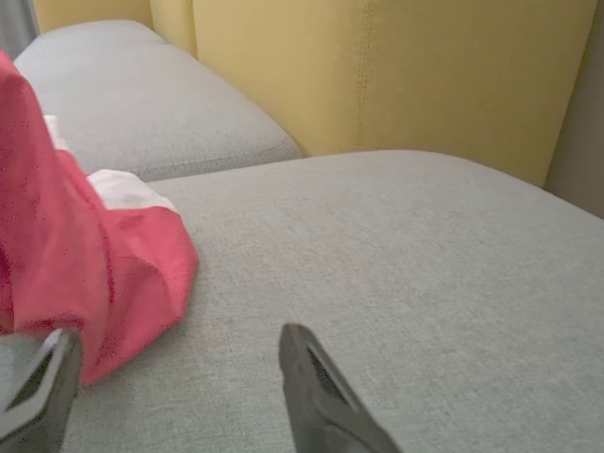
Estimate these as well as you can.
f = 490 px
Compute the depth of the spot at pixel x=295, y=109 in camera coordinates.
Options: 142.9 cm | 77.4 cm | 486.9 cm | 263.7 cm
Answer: 77.4 cm
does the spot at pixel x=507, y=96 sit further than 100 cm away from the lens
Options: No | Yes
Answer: No
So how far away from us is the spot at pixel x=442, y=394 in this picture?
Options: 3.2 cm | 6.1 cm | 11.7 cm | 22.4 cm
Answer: 22.4 cm
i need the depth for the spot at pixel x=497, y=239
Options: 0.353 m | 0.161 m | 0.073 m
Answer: 0.353 m
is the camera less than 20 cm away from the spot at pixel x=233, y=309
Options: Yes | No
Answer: No
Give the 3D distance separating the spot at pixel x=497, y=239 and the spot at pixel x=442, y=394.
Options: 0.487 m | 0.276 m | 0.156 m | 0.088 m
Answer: 0.156 m
